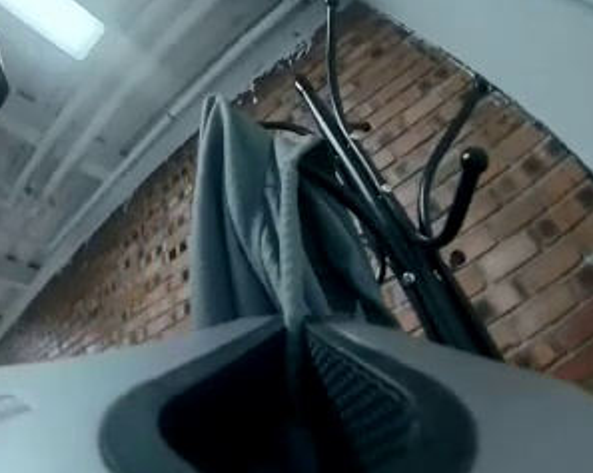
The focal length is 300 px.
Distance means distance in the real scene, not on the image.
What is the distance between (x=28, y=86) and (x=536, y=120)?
2229 millimetres

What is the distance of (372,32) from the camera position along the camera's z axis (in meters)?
0.88

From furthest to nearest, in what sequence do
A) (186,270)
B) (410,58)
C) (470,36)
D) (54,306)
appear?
(54,306) → (186,270) → (410,58) → (470,36)

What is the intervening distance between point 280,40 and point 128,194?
1161 millimetres

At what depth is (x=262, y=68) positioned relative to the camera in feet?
3.94

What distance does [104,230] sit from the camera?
62.78 inches

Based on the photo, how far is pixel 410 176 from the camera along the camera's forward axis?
683mm

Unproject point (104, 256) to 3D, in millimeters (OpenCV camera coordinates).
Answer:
(-1019, 140, 1476)

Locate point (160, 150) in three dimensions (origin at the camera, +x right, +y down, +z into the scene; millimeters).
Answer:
(-688, -413, 1390)

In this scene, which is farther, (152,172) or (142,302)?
(152,172)

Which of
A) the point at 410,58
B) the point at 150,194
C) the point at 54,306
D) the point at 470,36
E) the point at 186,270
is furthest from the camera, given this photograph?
the point at 54,306

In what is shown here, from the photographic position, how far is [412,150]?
2.285 ft

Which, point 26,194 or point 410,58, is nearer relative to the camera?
point 410,58

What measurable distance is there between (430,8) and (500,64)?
0.25 meters

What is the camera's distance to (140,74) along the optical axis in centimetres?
115.8

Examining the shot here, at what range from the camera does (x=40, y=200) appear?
152.2cm

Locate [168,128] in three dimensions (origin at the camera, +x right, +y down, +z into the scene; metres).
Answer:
(-0.616, -0.496, 1.301)

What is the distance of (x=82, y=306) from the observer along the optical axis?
1459mm

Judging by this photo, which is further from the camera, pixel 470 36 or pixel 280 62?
pixel 280 62

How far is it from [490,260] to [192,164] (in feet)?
3.79

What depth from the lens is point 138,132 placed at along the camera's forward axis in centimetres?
170.7

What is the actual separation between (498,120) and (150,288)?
126.3 centimetres

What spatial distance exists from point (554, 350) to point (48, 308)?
2587 mm
